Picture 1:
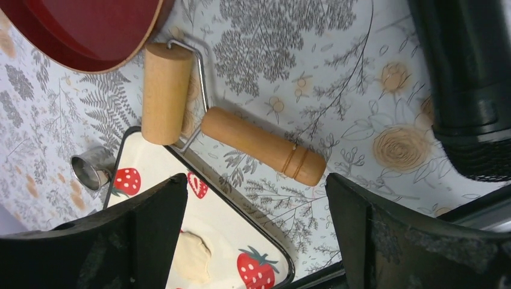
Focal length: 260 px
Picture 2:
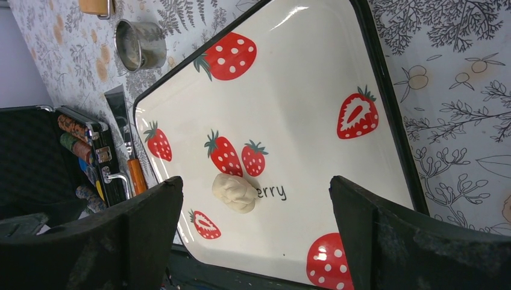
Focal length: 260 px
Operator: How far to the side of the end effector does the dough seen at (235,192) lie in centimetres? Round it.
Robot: 2 cm to the left
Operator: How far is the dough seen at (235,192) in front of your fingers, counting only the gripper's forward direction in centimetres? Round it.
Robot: about 6 cm
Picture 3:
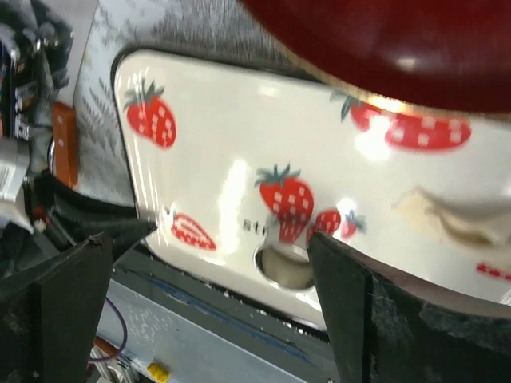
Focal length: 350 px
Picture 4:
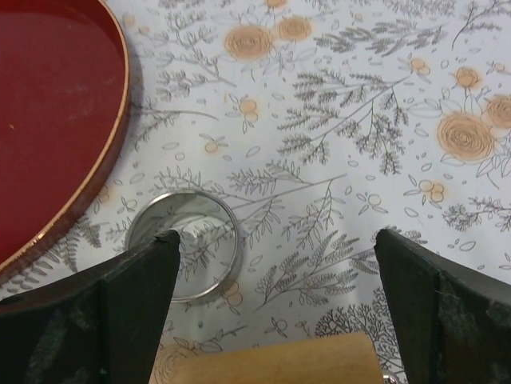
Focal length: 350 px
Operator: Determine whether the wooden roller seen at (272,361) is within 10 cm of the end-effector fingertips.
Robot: yep
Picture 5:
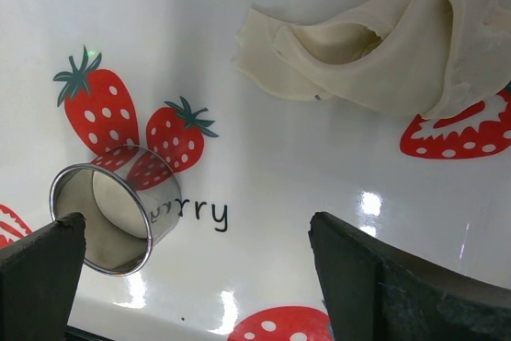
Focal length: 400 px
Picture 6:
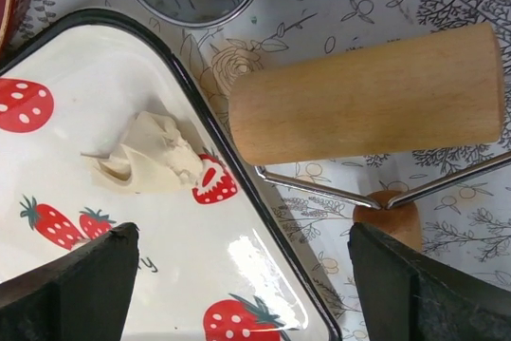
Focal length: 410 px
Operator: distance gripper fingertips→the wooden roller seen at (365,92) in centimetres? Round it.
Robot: about 6 cm
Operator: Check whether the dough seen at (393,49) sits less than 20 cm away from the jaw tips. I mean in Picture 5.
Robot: yep
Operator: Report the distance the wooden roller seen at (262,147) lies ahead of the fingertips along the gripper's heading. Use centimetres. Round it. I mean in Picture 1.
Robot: about 6 cm
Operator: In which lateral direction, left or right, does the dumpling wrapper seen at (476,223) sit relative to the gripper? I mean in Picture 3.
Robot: right
